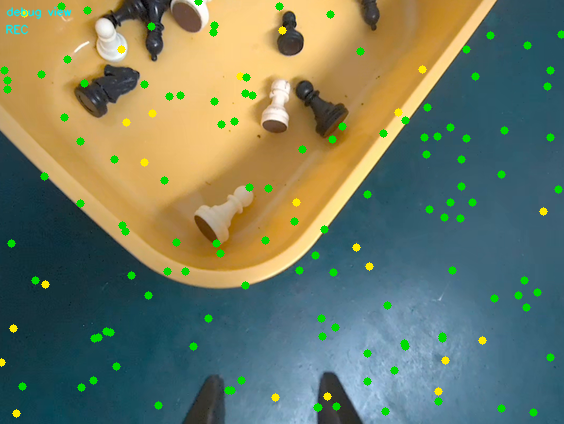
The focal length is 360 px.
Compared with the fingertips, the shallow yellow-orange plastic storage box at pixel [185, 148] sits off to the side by 5cm left.
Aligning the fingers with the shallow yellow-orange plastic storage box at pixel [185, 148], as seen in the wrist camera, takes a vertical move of 2cm up.
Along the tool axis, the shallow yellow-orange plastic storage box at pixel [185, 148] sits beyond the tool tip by 12cm.
